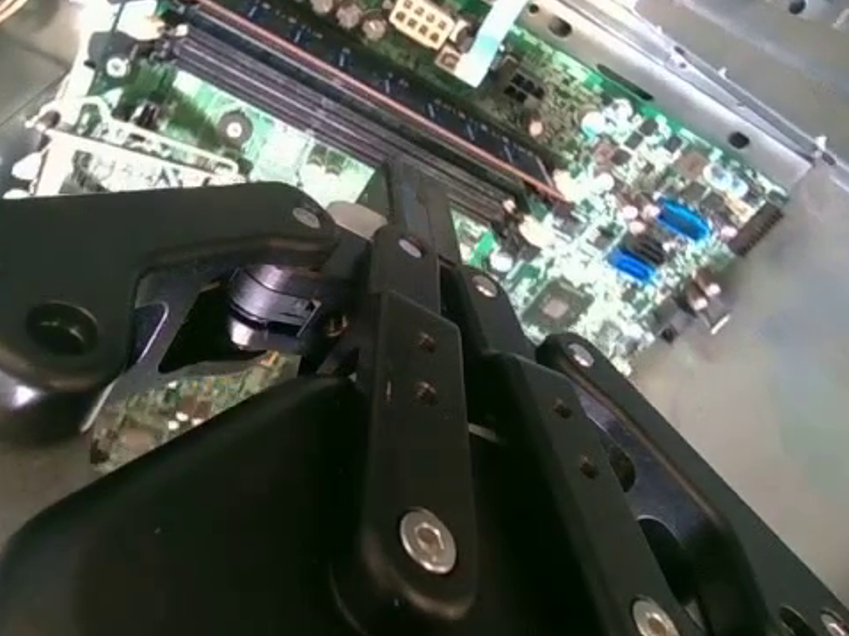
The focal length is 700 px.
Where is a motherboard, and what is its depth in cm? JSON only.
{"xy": [617, 226], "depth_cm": 26.8}
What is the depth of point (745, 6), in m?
0.179
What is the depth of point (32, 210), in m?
0.082
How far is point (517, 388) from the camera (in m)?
0.092
